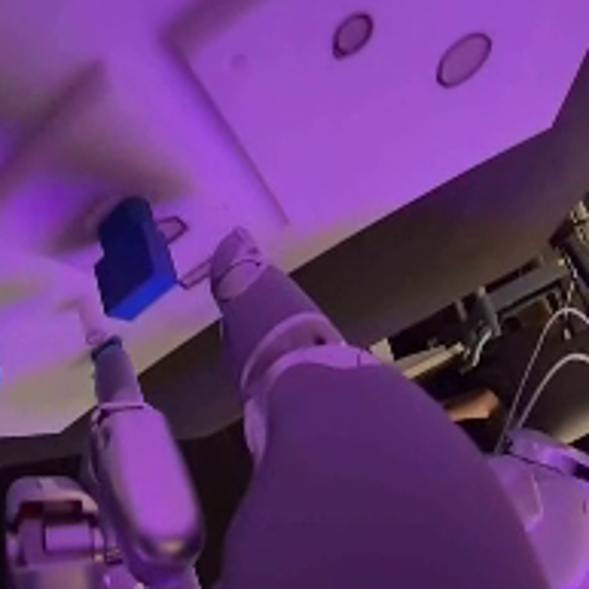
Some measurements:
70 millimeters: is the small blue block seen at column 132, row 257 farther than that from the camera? yep
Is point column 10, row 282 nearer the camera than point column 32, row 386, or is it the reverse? Point column 10, row 282 is the nearer one.
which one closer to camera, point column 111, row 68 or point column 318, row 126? Point column 111, row 68 is closer to the camera.
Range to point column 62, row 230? That's 115 millimeters.
